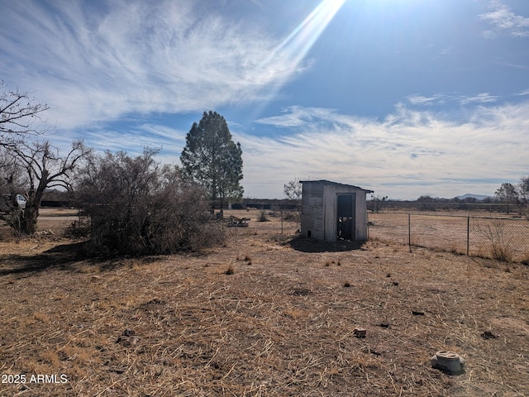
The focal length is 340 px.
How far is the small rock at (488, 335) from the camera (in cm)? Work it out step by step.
Edge pixels: (481, 336), (497, 335)
Actual size: about 21.3 cm
Apparent size = sqrt((497 - 481)^2 + (336 - 335)^2) = 16 px
Depth = focal length * actual size / apparent size = 340 * 21.3 / 16 = 452.6 cm
